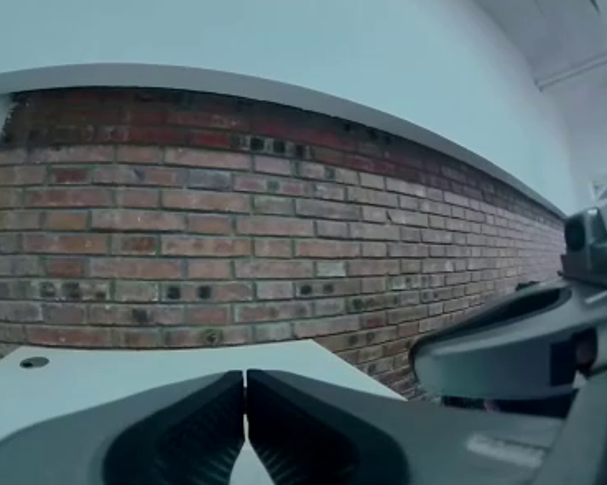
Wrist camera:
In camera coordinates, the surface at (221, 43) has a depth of 46.9 cm.
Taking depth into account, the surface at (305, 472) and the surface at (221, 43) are 69.5 cm apart.
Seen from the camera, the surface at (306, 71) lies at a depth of 57.5 cm.
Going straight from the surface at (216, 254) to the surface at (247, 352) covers 26.1 cm.
